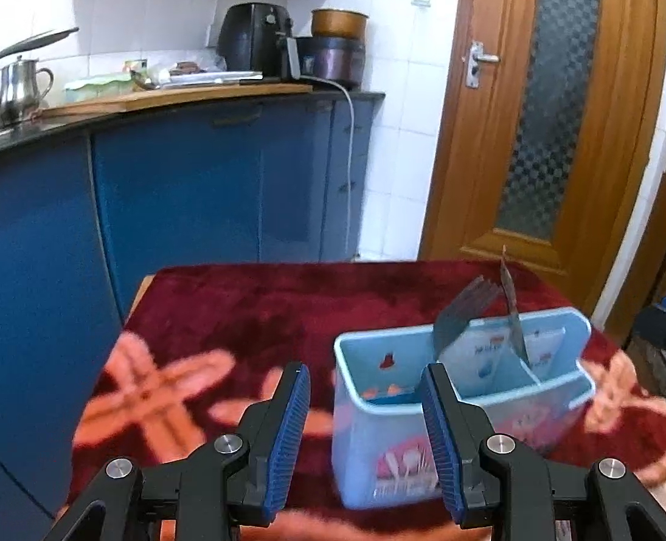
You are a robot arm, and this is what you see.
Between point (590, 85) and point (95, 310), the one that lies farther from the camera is point (590, 85).
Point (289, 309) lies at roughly 406 mm from the camera.
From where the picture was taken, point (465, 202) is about 1409 mm away.
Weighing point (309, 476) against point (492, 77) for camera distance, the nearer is point (309, 476).
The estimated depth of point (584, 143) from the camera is 1134 mm.
